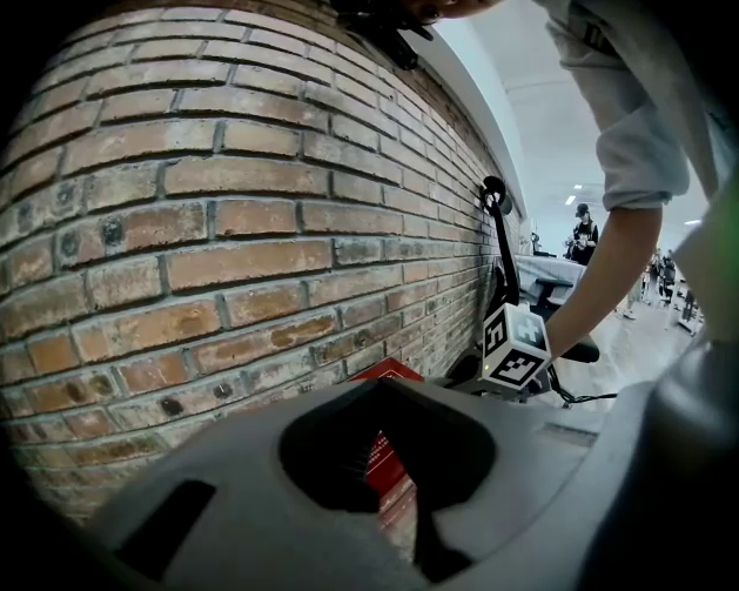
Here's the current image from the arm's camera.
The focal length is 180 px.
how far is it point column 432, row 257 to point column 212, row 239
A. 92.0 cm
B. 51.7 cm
B
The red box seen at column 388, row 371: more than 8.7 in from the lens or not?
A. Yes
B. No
A
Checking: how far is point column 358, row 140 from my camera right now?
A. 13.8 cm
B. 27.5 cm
B
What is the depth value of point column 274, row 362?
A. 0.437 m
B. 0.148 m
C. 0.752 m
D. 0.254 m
D
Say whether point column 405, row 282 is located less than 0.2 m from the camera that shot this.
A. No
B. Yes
A
